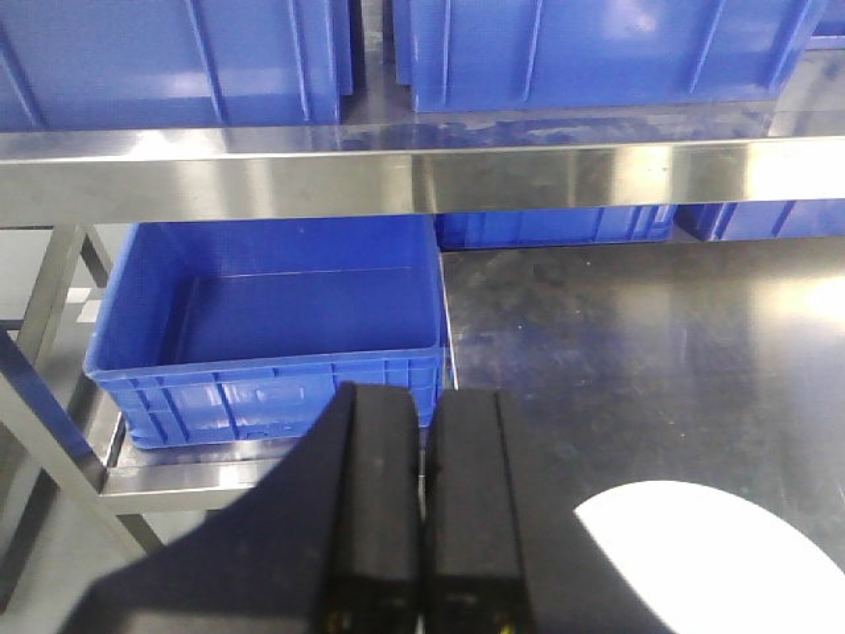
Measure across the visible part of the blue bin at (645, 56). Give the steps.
Physical size ≈ 31.1 cm
Endpoints: (396, 56), (799, 56)
Size in the image = 799 - 396 = 403 px
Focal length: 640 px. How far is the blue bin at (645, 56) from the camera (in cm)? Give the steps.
Depth = focal length * physical size / size in the image = 640 * 31.1 / 403 = 49.4 cm
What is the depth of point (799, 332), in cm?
46.4
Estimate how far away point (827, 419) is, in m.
0.410
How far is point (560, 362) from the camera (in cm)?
46.7
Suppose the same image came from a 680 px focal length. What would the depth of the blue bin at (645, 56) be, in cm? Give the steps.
Depth = focal length * physical size / size in the image = 680 * 31.1 / 403 = 52.5 cm
